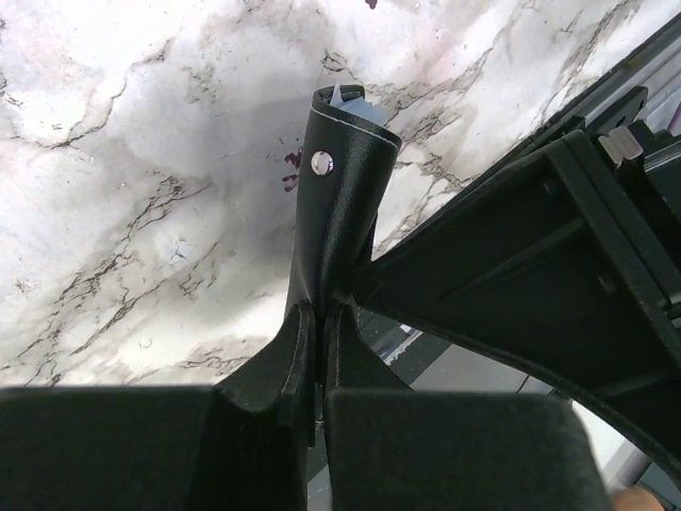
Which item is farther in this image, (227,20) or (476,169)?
(476,169)

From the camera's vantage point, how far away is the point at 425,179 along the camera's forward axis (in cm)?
26.4

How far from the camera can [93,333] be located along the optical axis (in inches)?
6.94

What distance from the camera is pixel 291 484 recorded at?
0.068m

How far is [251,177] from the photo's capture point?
0.189 meters

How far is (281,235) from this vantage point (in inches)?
8.44

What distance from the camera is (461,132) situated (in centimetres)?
26.4

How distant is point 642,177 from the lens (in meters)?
0.104

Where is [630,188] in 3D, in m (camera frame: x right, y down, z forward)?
(0.074, -0.019, 0.107)

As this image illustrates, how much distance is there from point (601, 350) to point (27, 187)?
18.4cm

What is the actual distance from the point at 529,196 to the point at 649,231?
0.108 ft

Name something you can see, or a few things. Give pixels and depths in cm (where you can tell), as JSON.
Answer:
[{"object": "black holder", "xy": [341, 202], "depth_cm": 12.0}, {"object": "cards", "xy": [365, 110]}, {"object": "shiny snap", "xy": [319, 162], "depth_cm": 11.9}]

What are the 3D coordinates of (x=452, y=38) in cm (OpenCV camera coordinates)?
(5.9, -12.1, 22.5)

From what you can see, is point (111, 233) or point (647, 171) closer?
point (647, 171)

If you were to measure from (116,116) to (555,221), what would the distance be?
148 millimetres

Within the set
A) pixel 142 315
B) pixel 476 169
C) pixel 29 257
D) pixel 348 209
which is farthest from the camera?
pixel 476 169

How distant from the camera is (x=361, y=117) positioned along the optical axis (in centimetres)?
11.3

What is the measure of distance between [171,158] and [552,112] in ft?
0.946
